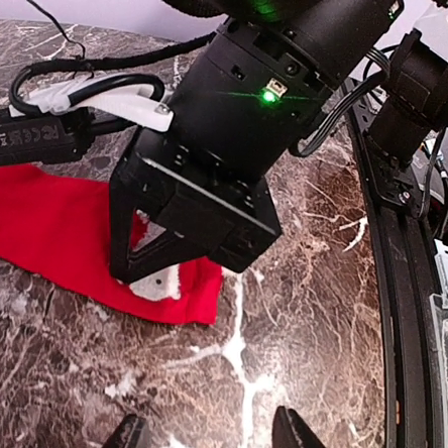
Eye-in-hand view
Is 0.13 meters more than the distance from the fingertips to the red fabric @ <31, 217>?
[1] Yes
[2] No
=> [2]
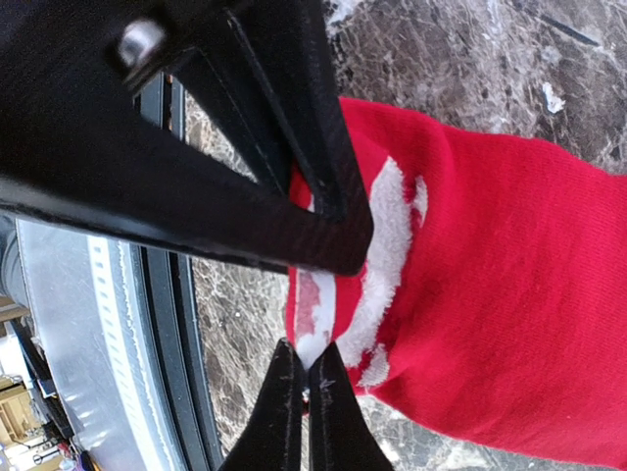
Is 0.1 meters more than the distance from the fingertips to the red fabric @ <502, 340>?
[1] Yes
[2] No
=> [1]
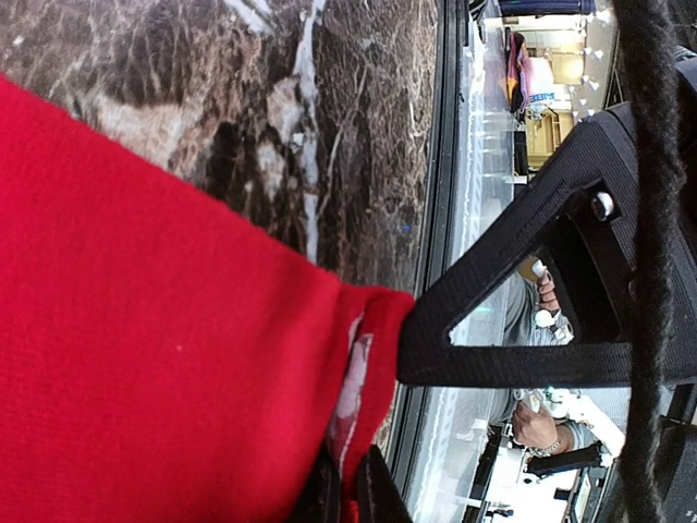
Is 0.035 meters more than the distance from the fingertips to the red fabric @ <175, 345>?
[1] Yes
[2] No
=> [2]
